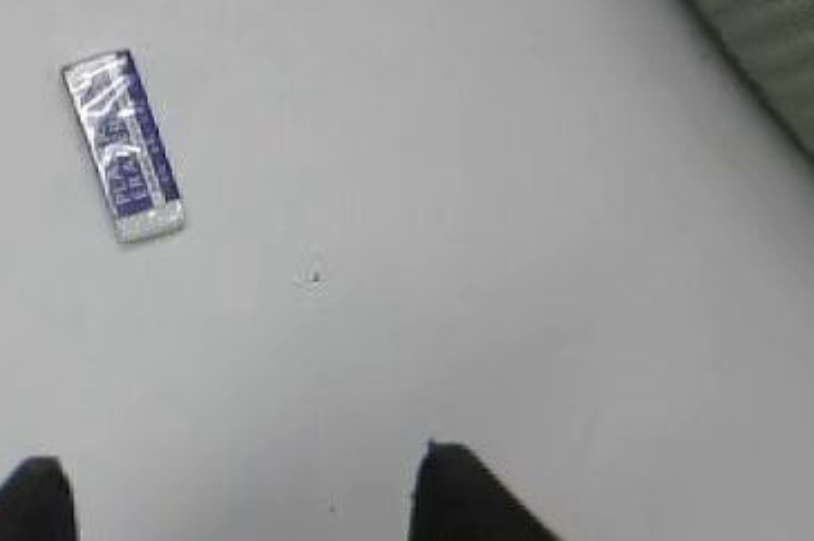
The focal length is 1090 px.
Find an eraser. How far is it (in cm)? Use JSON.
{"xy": [126, 146], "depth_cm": 29.1}
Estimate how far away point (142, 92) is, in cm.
29.3
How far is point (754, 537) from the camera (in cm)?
33.0
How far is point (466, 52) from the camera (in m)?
0.32
